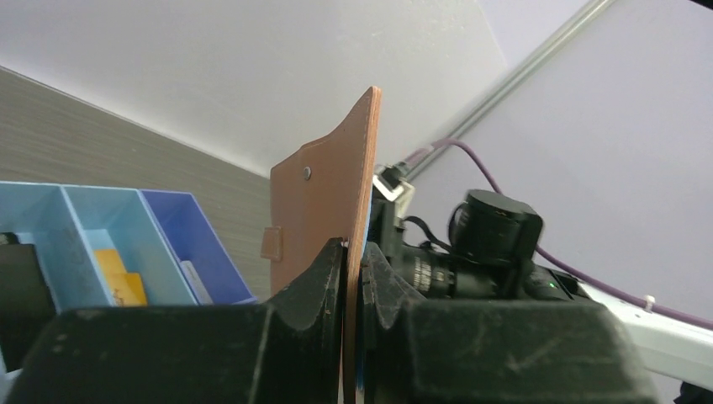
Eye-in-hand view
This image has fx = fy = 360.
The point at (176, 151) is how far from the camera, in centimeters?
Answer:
Around 63.0 cm.
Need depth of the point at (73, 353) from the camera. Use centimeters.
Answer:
Around 3.1 cm.
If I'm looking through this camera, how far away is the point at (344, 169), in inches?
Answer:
Around 5.6 in.
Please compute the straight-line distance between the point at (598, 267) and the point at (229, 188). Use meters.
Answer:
Around 0.763 m.
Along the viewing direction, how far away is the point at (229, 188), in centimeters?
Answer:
Around 67.3 cm.
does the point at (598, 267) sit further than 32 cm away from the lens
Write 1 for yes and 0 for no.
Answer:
1
